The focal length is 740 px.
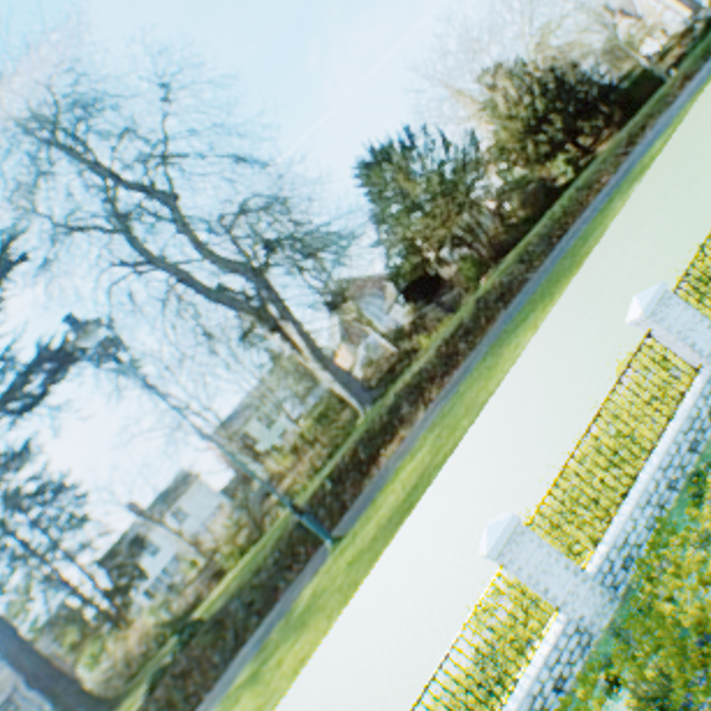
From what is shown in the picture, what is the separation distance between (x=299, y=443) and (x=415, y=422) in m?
10.7

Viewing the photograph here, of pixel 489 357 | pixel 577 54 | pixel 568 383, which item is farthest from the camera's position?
pixel 489 357

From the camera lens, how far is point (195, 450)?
69364 mm

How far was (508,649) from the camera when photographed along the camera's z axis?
1652 centimetres

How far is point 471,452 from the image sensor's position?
4204cm

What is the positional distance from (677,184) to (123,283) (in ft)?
156

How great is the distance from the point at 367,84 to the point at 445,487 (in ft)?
122

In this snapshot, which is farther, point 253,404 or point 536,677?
point 253,404

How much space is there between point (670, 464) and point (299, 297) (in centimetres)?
5654

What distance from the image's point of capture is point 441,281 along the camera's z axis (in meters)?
68.0

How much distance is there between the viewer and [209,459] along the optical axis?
69615 mm

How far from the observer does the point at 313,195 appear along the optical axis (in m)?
66.5

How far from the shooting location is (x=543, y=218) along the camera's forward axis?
64744 millimetres

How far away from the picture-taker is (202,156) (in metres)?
64.8

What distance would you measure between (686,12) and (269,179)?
126 ft

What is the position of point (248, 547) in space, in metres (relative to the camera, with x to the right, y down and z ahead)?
(-8.86, 16.25, 69.58)

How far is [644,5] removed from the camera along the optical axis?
55.6 metres

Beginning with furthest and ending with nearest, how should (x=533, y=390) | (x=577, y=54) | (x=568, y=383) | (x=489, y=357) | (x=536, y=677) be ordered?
(x=489, y=357)
(x=577, y=54)
(x=533, y=390)
(x=568, y=383)
(x=536, y=677)

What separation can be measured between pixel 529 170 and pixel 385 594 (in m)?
40.8

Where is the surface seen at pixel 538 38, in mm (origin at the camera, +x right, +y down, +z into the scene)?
(15730, -27255, 59118)

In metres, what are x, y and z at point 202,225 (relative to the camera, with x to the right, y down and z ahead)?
(-13.23, -11.80, 66.36)

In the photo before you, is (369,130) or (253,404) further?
(253,404)

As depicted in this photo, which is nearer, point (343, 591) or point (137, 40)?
point (137, 40)
